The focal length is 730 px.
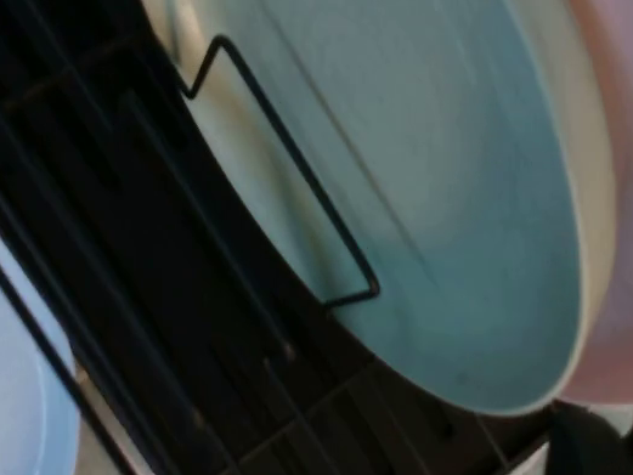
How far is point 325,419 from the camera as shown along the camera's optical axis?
300mm

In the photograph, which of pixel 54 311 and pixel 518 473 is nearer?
pixel 54 311

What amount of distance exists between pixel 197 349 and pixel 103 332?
0.120 ft

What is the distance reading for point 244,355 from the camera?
0.296 meters

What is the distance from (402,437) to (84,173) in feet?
0.555

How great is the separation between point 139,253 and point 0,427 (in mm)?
83

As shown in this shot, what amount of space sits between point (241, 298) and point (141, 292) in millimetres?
39

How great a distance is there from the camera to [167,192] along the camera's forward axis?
29.6cm

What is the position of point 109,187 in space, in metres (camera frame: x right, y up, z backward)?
(-0.082, 0.020, -0.292)

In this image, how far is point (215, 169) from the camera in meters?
0.302

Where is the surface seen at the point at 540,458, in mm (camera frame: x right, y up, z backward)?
(106, -105, -348)

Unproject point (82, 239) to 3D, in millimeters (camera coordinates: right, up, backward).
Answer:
(-91, -1, -285)

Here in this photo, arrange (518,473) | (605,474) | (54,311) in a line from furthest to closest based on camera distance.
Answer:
(518,473) > (54,311) > (605,474)

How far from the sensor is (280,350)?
300 millimetres

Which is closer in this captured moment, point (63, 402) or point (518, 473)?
point (63, 402)

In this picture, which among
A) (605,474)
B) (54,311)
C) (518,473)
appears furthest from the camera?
(518,473)

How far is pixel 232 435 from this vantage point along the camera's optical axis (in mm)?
291

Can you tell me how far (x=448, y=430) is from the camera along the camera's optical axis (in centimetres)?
31.2

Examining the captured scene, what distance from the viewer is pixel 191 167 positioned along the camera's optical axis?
0.298 meters

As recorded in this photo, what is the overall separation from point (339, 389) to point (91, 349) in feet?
0.328

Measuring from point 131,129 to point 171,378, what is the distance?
10.0cm

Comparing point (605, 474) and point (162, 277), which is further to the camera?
point (162, 277)

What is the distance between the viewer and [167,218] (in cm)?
29.5
